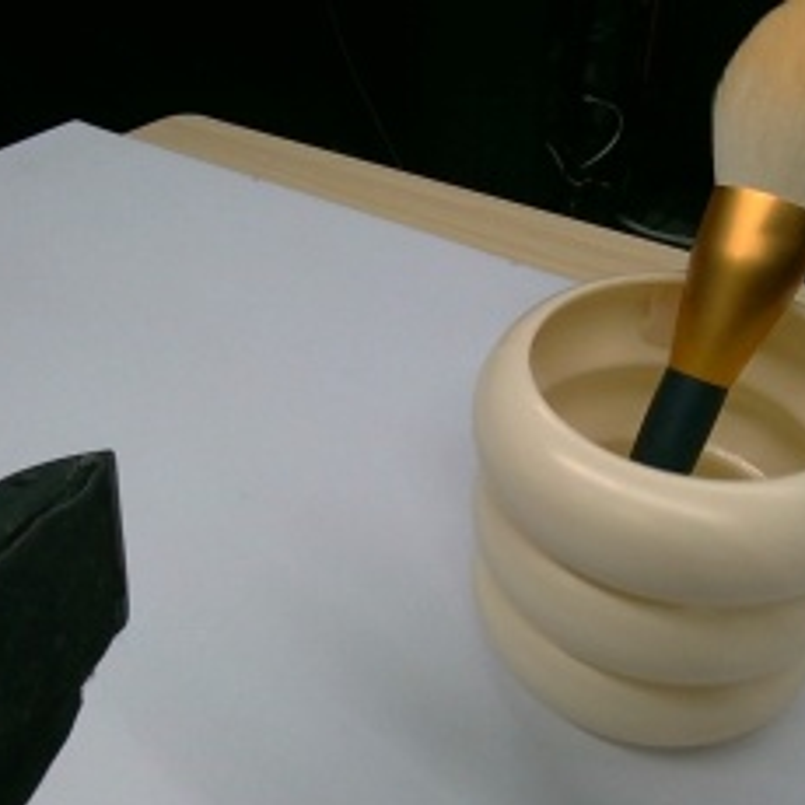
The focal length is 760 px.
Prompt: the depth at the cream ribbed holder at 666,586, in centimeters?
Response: 16.1 cm.

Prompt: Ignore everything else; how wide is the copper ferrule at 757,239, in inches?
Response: 0.9 in.

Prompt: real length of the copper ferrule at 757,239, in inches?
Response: 1.8 in.

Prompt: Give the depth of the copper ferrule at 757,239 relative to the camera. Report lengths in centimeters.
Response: 17.9 cm.

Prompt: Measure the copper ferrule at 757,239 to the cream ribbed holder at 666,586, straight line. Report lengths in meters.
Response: 0.085 m.

